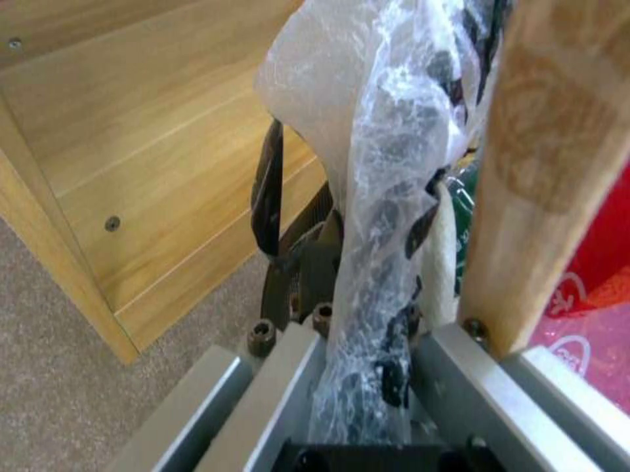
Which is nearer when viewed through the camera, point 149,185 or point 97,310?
point 97,310

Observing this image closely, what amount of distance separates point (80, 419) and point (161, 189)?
0.188 meters

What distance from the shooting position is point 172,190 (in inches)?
13.24

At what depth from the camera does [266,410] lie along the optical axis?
0.227 feet

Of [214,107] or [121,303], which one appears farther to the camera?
[214,107]

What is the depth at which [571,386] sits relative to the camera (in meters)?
0.072

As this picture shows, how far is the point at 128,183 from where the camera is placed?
1.078 ft

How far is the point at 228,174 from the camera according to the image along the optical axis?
0.370m

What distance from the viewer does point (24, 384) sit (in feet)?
1.029

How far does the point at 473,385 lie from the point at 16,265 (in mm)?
468

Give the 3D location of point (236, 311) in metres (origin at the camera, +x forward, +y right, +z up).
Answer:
(0.383, -0.091, -0.066)

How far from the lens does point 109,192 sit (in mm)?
320

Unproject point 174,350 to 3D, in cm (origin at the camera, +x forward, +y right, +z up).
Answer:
(35.4, -15.4, -9.4)

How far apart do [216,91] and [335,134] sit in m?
0.346

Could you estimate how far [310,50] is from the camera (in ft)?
0.389

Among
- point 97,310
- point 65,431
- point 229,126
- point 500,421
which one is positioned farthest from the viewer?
point 229,126

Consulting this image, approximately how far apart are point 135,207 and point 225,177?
0.313 feet

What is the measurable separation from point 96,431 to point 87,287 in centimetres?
14.3

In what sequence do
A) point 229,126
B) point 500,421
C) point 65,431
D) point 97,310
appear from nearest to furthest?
point 500,421
point 97,310
point 65,431
point 229,126

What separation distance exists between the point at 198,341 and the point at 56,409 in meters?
0.137

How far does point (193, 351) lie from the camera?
358 mm

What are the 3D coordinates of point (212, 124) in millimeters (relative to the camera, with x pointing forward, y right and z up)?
(394, -124, 105)

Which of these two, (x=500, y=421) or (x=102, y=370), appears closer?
(x=500, y=421)
